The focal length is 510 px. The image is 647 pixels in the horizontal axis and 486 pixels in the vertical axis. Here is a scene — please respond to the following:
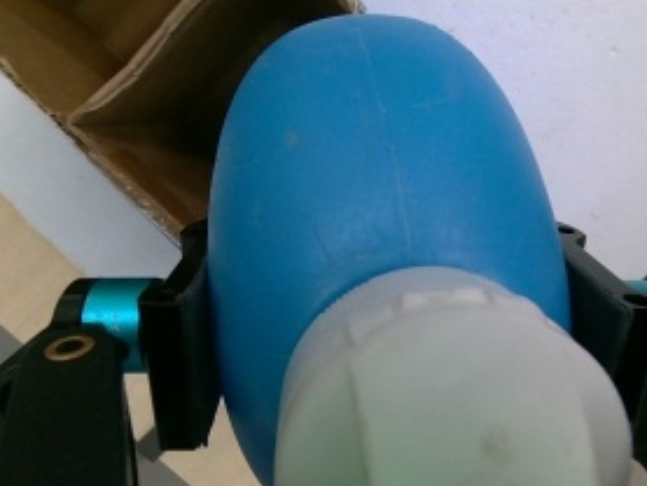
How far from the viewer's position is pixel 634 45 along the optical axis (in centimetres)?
32.2

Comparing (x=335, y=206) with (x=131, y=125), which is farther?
(x=131, y=125)

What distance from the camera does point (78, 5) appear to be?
1.026 ft

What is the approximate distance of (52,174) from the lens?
1.133 ft

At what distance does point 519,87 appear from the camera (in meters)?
0.327

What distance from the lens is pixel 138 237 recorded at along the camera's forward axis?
35.5 centimetres

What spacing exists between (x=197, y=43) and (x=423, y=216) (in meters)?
0.162

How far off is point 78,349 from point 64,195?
1.029ft

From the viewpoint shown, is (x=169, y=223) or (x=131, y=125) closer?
(x=169, y=223)

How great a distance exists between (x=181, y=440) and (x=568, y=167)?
1.071 ft

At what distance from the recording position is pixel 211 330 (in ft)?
0.293

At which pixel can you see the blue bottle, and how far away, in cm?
(374,206), 7.7 cm

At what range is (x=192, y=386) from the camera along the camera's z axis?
0.275 ft

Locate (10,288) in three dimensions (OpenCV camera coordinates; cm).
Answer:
(-23.0, 3.3, 37.4)

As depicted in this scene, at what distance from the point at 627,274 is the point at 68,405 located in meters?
0.383

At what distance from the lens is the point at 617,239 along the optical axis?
0.349 meters

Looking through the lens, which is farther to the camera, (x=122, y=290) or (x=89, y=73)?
(x=89, y=73)

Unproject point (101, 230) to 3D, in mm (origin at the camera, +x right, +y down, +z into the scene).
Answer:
(-154, -9, 354)
